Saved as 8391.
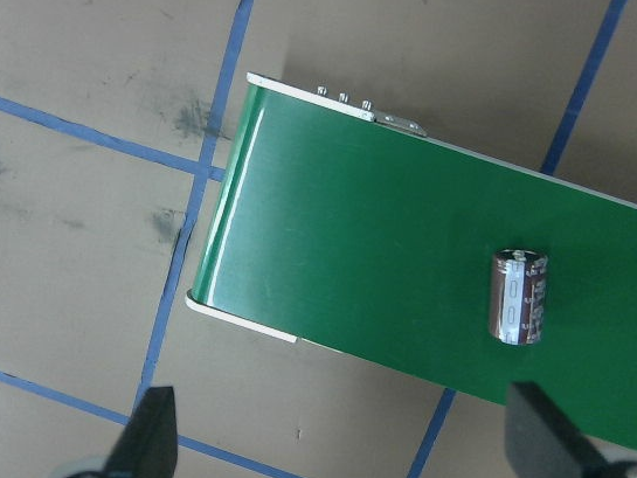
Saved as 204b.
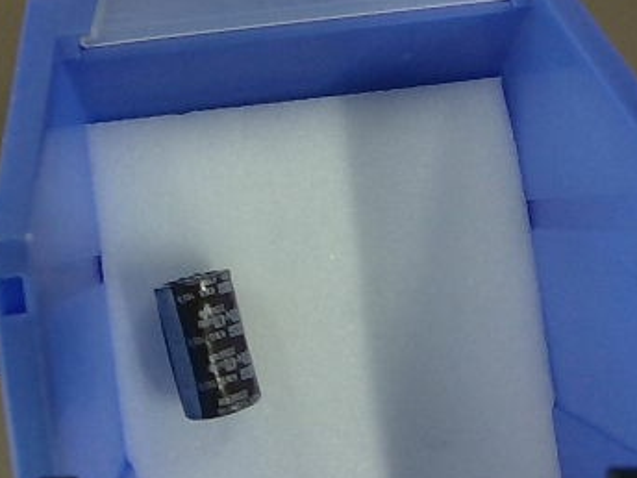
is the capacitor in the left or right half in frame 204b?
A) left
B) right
A) left
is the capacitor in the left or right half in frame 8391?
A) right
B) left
A) right
